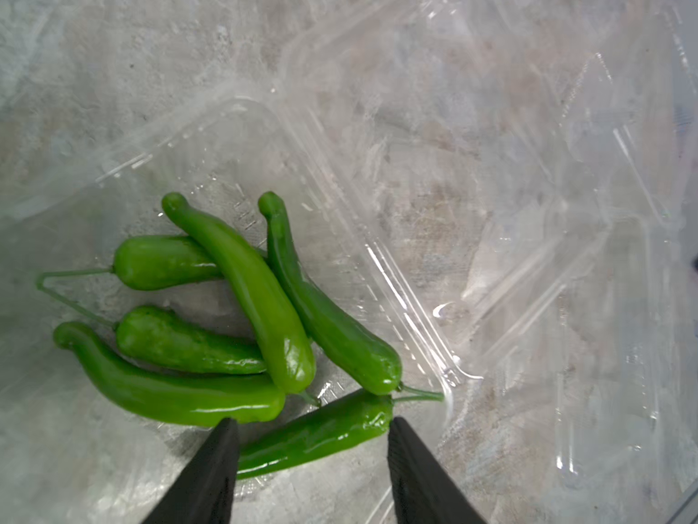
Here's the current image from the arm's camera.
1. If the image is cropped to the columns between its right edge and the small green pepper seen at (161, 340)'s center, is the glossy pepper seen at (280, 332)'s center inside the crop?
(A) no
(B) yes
(B) yes
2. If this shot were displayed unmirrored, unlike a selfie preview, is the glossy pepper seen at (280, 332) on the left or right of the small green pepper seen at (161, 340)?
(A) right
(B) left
(A) right
